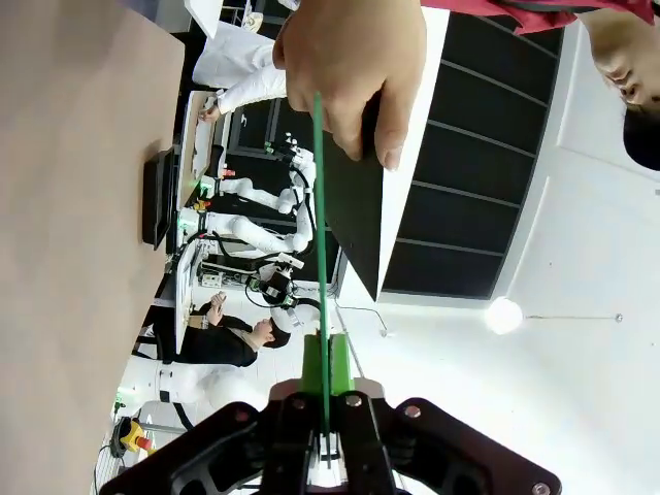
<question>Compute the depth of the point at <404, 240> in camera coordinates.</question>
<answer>544 cm</answer>
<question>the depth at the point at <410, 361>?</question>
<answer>454 cm</answer>
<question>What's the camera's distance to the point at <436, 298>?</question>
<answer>595 cm</answer>
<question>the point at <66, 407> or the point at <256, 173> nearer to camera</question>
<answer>The point at <66, 407></answer>
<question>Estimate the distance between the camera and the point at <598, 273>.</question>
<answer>398 cm</answer>
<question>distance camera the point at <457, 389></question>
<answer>419 cm</answer>
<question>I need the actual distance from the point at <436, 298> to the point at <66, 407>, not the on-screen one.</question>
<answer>602 cm</answer>
